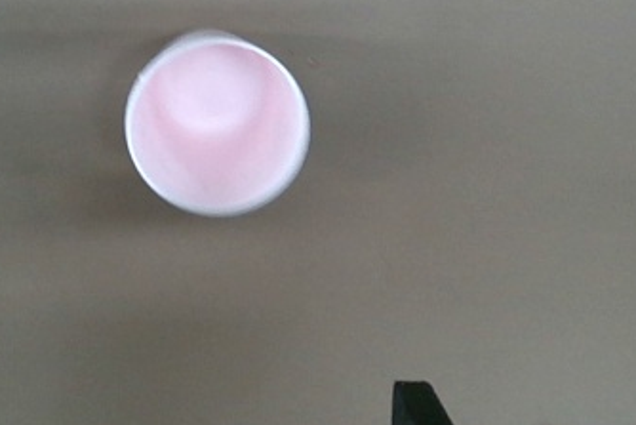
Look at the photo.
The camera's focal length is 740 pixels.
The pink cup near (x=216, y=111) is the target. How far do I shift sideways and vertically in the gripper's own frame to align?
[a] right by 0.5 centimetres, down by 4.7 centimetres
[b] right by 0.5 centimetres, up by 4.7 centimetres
[b] right by 0.5 centimetres, up by 4.7 centimetres
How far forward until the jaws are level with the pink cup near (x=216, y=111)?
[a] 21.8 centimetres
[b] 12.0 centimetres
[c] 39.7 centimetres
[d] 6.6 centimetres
[a] 21.8 centimetres
